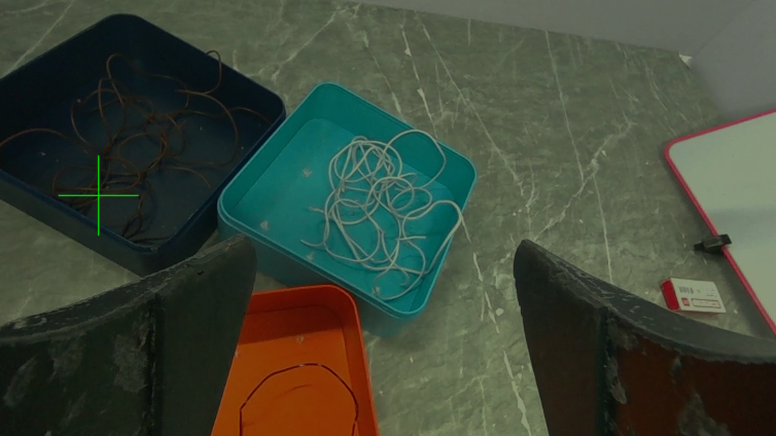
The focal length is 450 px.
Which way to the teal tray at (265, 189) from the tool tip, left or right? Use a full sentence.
To center on the teal tray at (265, 189), the arm must translate left.
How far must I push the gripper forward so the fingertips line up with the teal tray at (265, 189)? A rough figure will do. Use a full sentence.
The fingertips would come level with the teal tray at (265, 189) after a forward move of 183 mm.
